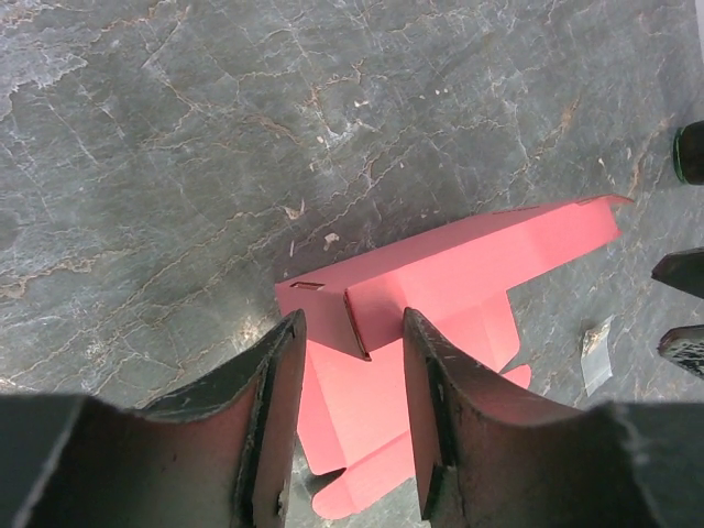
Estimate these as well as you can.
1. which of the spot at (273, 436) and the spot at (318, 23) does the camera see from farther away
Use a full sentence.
Of the two, the spot at (273, 436) and the spot at (318, 23), the farther is the spot at (318, 23).
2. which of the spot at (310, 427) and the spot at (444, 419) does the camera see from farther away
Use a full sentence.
Of the two, the spot at (310, 427) and the spot at (444, 419), the farther is the spot at (310, 427).
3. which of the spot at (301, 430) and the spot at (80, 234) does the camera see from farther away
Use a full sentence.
Of the two, the spot at (301, 430) and the spot at (80, 234), the farther is the spot at (301, 430).
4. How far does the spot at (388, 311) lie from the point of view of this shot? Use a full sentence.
In camera coordinates, the spot at (388, 311) has a depth of 15.3 centimeters.
